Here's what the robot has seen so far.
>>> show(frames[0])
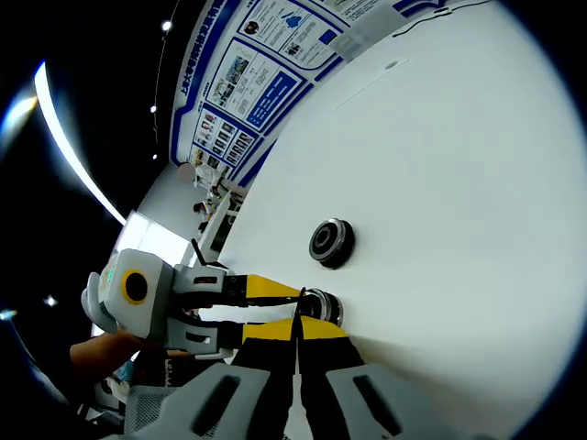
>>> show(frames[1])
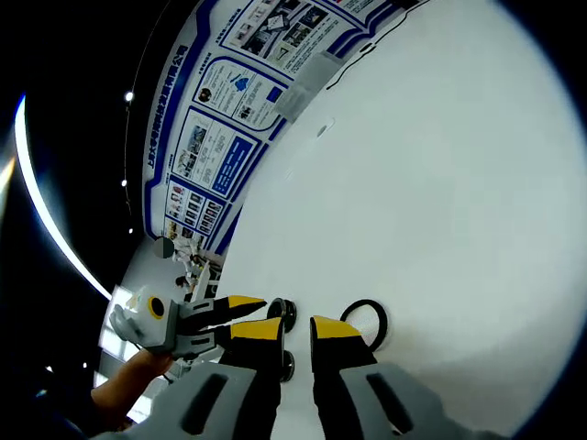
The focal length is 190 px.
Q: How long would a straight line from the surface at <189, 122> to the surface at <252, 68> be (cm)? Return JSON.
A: {"value_cm": 104}
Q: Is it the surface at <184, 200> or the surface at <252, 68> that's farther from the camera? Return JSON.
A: {"value": "surface at <184, 200>"}
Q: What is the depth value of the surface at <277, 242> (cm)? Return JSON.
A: {"value_cm": 37}
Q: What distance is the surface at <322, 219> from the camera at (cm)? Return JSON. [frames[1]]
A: {"value_cm": 26}
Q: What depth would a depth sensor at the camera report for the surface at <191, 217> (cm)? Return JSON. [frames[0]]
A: {"value_cm": 381}
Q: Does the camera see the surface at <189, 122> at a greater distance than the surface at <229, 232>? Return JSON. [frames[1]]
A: {"value": false}
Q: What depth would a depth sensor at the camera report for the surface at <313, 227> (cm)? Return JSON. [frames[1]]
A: {"value_cm": 27}
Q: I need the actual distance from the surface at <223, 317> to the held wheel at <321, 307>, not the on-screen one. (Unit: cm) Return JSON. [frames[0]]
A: {"value_cm": 29}
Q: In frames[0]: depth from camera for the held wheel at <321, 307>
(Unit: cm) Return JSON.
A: {"value_cm": 13}
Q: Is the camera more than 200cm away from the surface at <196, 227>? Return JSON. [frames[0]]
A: {"value": true}
